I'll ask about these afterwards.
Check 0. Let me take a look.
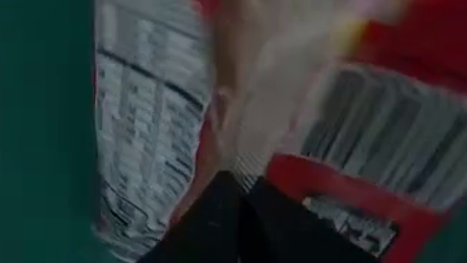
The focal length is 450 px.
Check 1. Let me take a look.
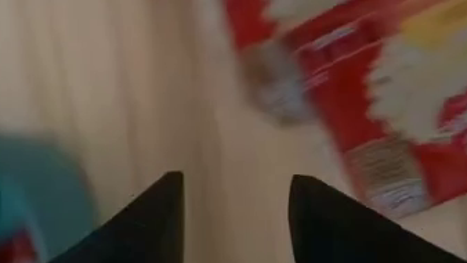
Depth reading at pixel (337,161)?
24cm
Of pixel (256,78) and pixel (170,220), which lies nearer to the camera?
pixel (170,220)
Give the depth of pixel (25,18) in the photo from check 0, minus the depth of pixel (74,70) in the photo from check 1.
-13cm
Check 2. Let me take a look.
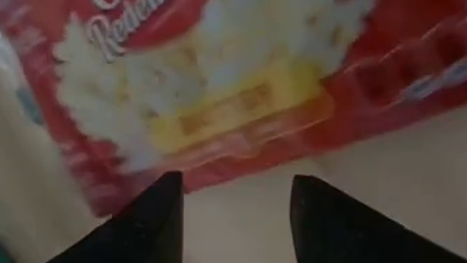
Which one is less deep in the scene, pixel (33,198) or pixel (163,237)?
pixel (163,237)
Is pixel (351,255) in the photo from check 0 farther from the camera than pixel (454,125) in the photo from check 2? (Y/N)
N
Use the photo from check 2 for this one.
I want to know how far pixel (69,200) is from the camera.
21cm
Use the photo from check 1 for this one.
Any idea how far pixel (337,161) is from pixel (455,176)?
5cm
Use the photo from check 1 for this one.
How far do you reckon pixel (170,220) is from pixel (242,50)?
17cm
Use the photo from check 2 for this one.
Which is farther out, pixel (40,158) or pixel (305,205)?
pixel (40,158)
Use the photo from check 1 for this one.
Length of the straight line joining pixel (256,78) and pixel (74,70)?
12cm
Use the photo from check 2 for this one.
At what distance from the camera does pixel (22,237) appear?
23cm
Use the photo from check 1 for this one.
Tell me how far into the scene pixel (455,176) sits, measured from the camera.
22cm
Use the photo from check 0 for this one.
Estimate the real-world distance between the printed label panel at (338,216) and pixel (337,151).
2cm
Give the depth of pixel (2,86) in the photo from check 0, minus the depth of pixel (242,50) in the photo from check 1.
-10cm
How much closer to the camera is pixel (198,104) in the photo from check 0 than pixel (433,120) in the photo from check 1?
9cm
